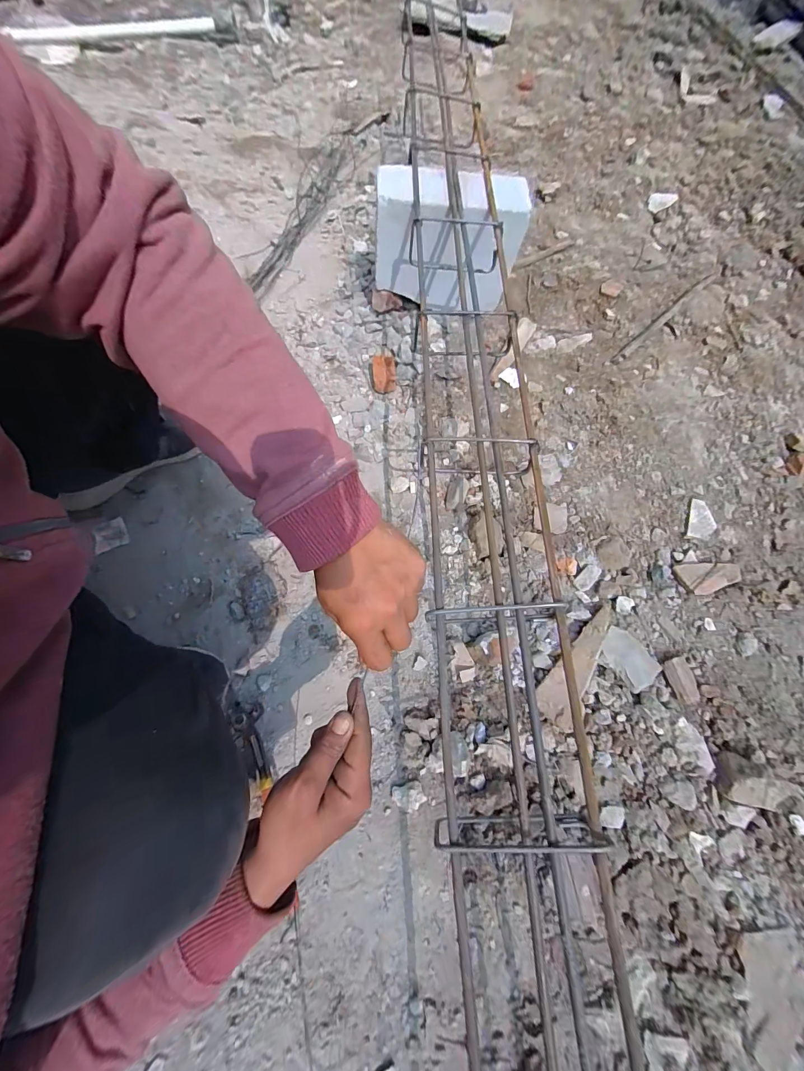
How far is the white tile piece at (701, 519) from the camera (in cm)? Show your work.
Edge pixels: (700, 499), (700, 539)
Real size ≈ 6.7 cm
Size in pixels = 539 - 499 = 40 px
Focal length ≈ 360 px
Distance = focal length × real size / size in pixels = 360 × 6.7 / 40 = 60.3 cm
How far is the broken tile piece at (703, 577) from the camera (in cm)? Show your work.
Edge pixels: (676, 579), (742, 579)
Real size ≈ 10.3 cm
Size in pixels = 742 - 676 = 66 px
Distance = focal length × real size / size in pixels = 360 × 10.3 / 66 = 56.2 cm
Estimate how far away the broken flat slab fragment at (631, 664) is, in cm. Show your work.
Edge pixels: (606, 633), (652, 684)
Real size ≈ 9.8 cm
Size in pixels = √((652 - 606)² + (684 - 633)²) = 69 px
Distance = focal length × real size / size in pixels = 360 × 9.8 / 69 = 51.1 cm
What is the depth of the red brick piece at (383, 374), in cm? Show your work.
Edge pixels: (383, 354), (383, 395)
Real size ≈ 8.0 cm
Size in pixels = 395 - 354 = 41 px
Distance = focal length × real size / size in pixels = 360 × 8.0 / 41 = 70.2 cm
